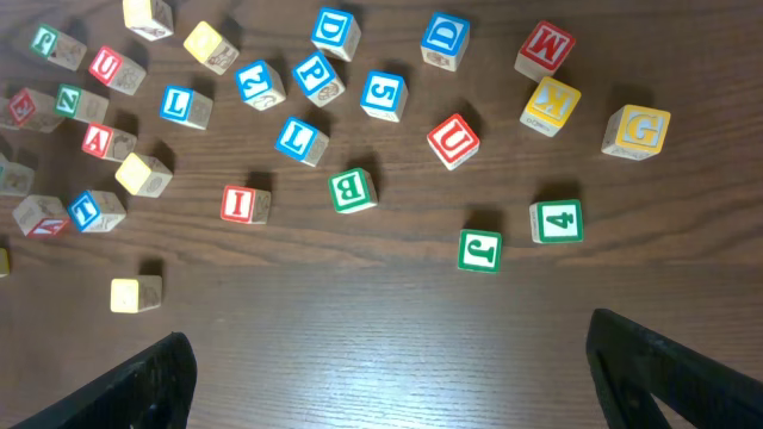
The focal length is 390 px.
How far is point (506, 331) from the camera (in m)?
0.311
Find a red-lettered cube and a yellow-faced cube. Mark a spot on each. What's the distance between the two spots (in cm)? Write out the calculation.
Red-lettered cube: at (454, 141), depth ~ 29.7 cm
Yellow-faced cube: at (554, 99), depth ~ 28.4 cm
Gap in the image plane ~ 7.7 cm
Depth gap = 29.7 - 28.4 = 1.3 cm
Distance = sqrt(gap in the image plane**2 + depth gap**2) = sqrt(7.7**2 + 1.3**2) = 7.8 cm
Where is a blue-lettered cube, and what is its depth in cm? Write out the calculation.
Position in the image: (446, 36)
Opposite edges: (424, 33), (465, 48)
Size in pixels = sqrt((465 - 424)**2 + (48 - 33)**2) = 44 px
True size ~ 3.4 cm
Depth = focal length * true size / size in pixels = 390 * 3.4 / 44 = 30.1 cm
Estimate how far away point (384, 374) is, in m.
0.330
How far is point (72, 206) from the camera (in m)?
0.372
